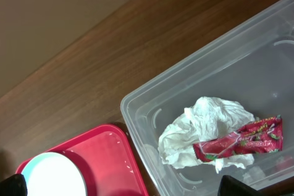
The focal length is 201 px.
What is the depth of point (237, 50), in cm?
33.1
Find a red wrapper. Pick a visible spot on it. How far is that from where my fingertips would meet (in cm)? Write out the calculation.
Where the fingertips would meet: at (121, 184), depth ≈ 9.5 cm
Red wrapper: at (241, 142), depth ≈ 29.2 cm
Forward = object depth − fingertip depth = 29.2 − 9.5 = 19.7 cm
Right of the fingertips ≈ 17.5 cm
Down from the fingertips ≈ 1.2 cm
Straight-line distance = √(forward² + right² + down²) = √(19.7² + 17.5² + 1.2²) = 26.4 cm
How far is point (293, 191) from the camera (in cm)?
29.4
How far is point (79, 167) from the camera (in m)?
0.426
